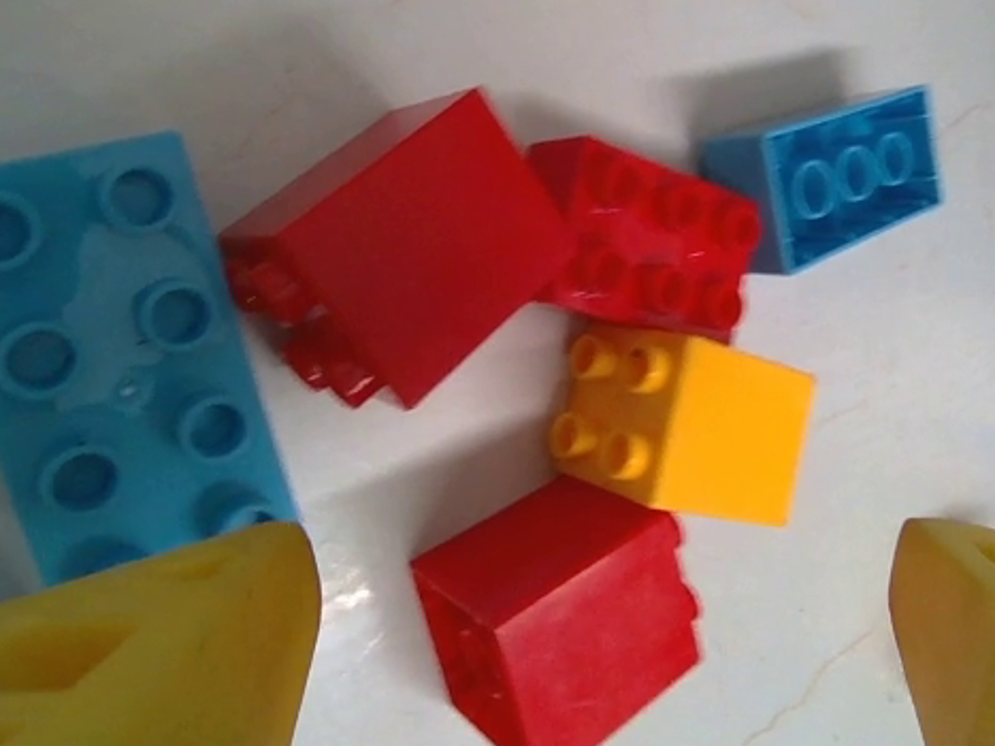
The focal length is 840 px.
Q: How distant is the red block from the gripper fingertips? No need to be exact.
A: 3 inches.
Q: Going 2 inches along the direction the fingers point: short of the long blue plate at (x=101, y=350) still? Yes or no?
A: No.
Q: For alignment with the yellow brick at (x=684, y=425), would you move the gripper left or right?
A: Right.
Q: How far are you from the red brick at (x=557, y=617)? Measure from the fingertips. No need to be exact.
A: 2 inches.
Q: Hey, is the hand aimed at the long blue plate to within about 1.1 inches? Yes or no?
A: No.
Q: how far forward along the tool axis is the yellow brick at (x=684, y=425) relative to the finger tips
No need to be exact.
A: 2 inches.
